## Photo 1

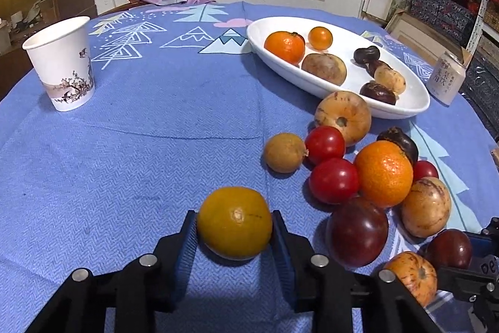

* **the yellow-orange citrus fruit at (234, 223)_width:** 1.4 in
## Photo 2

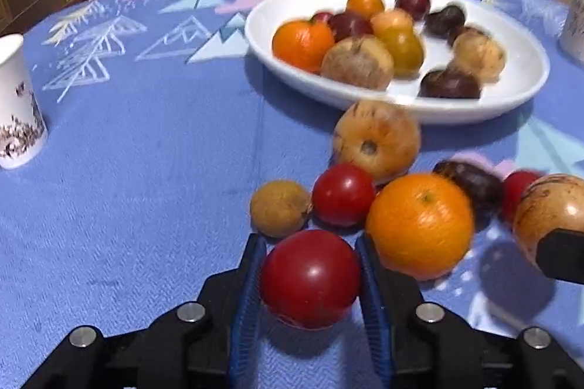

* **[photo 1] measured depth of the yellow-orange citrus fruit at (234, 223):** 3.8 in
